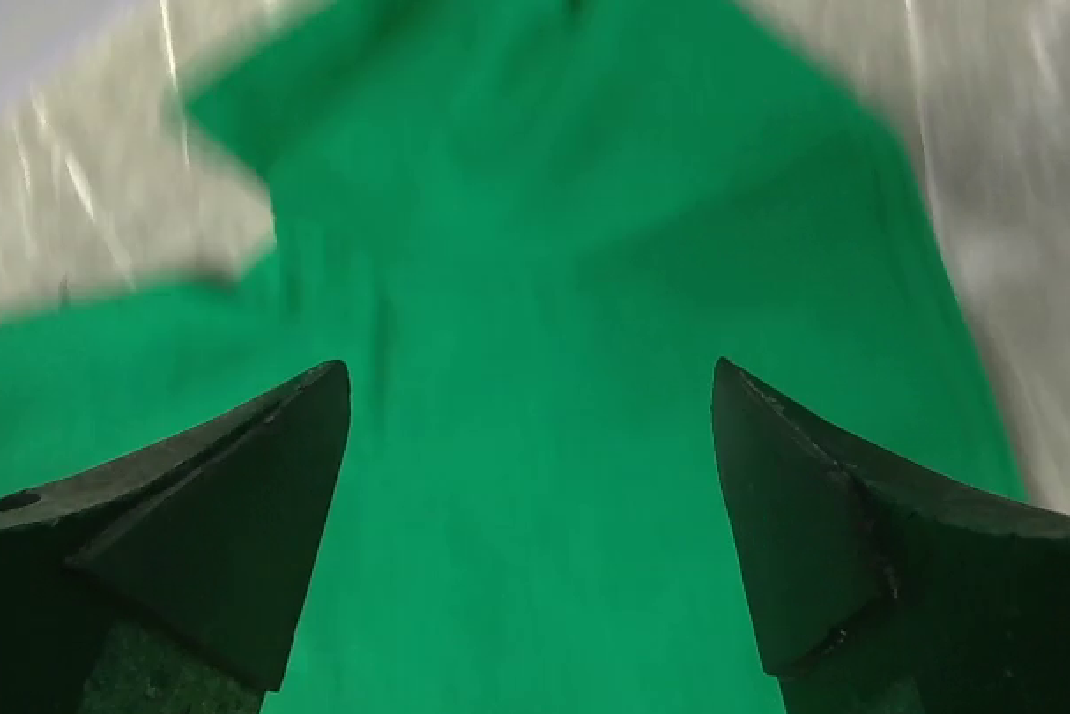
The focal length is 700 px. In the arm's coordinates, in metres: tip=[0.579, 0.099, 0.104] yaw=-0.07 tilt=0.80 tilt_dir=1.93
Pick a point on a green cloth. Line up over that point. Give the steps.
Green cloth: pixel (563, 185)
Spot straight below the gripper: (634, 313)
Error right in the image ≈ -0.024 m
Error up in the image ≈ 0.039 m
Image right, in the arm's axes = (cos(yaw), sin(yaw)) = (cos(-0.07), sin(-0.07)) = (0.998, -0.070)
Image up, in the arm's axes = (-sin(yaw), cos(yaw)) = (0.070, 0.998)
Move = error right * image right + error up * image up = -0.024 * (0.998, -0.070) + 0.039 * (0.070, 0.998) = (-0.021, 0.041) m
Target = tip + move = (0.579, 0.099) + (-0.021, 0.041) = (0.558, 0.140) m
Distance to move = sqrt((-0.021)^2 + 0.041^2) = 0.046 m
Already lined up (within 0.02 m)? 0.046 >= 0.02, so no
